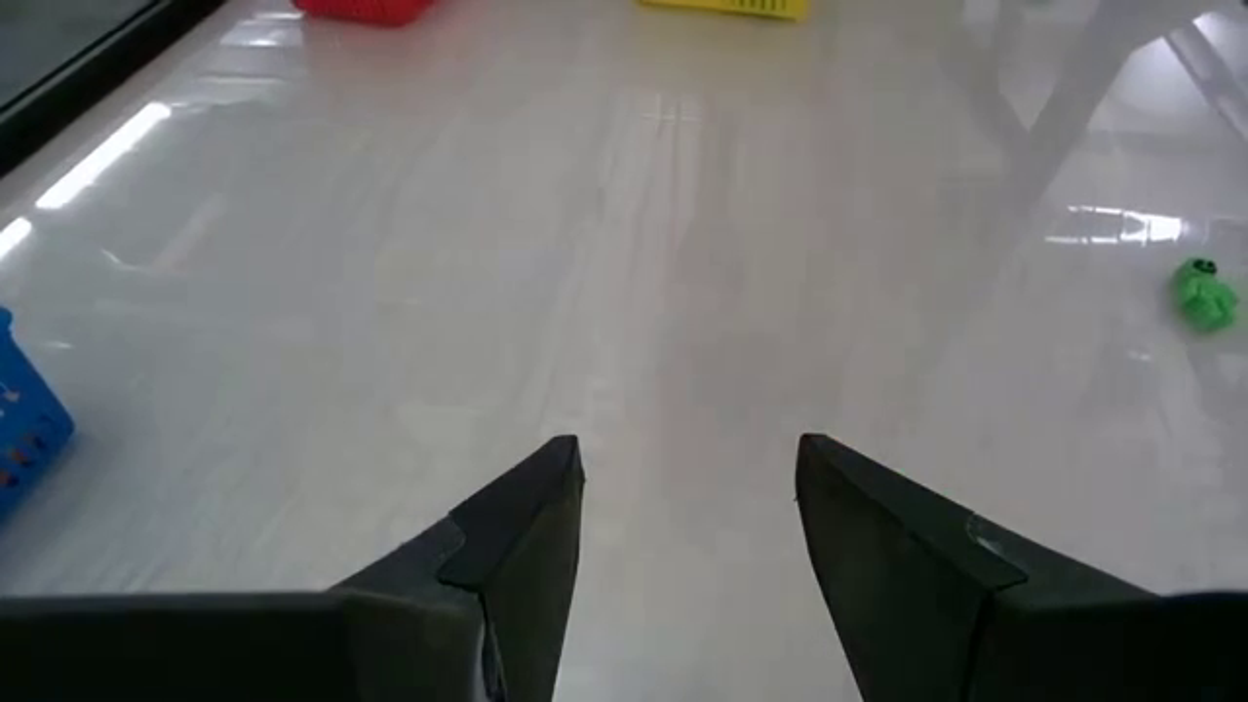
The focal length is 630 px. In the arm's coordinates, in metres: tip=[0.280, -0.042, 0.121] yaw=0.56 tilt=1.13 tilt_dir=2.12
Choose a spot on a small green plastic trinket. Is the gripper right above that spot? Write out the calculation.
Small green plastic trinket: pixel (1206, 301)
Where the gripper would land: (659, 664)
Error right in the image ~ 0.227 m
Error up in the image ~ 0.134 m
Image right, in the arm's axes = (cos(yaw), sin(yaw)) = (cos(0.56), sin(0.56)) = (0.847, 0.531)
Image up, in the arm's axes = (-sin(yaw), cos(yaw)) = (-0.531, 0.847)
Move = error right * image right + error up * image up = 0.227 * (0.847, 0.531) + 0.134 * (-0.531, 0.847) = (0.121, 0.234) m
Target = tip + move = (0.280, -0.042) + (0.121, 0.234) = (0.401, 0.192) m
Distance to move = sqrt(0.121**2 + 0.234**2) = 0.263 m
Lined up (within 0.02 m)? 0.263 >= 0.02, so no
